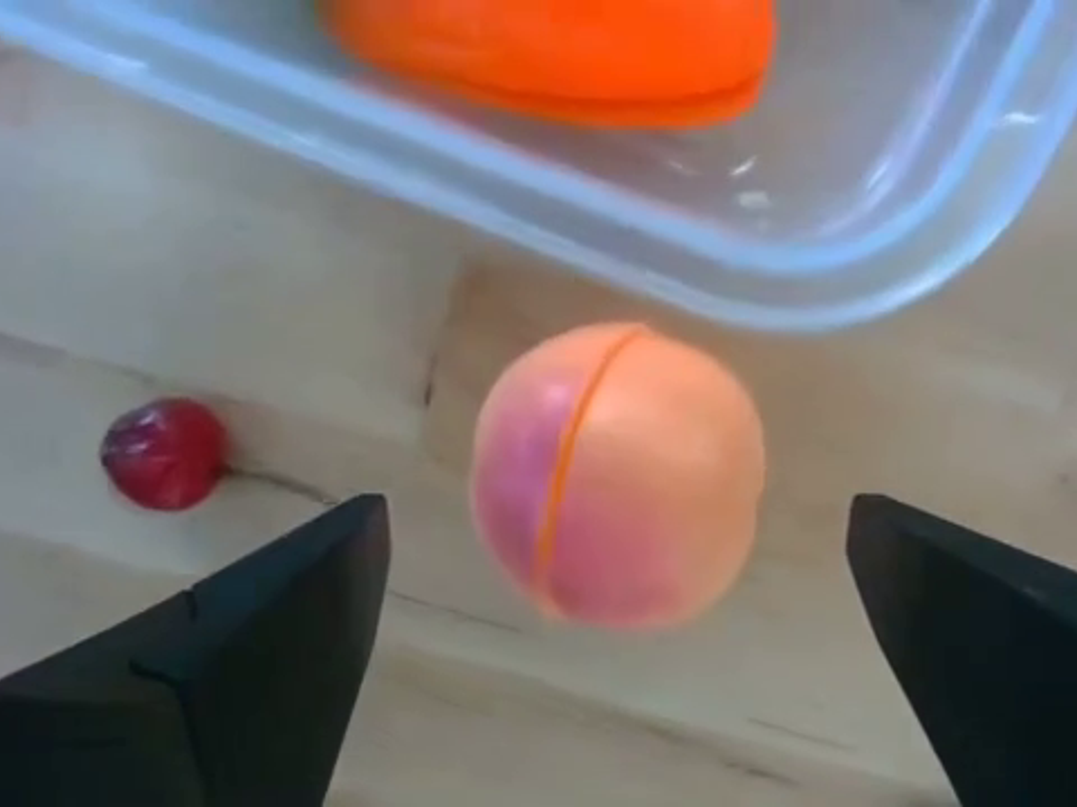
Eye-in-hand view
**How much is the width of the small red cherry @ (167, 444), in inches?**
0.9 inches

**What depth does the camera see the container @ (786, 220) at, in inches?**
5.5 inches

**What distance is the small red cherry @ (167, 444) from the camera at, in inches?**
5.7 inches

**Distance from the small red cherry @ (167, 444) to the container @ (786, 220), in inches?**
5.1 inches

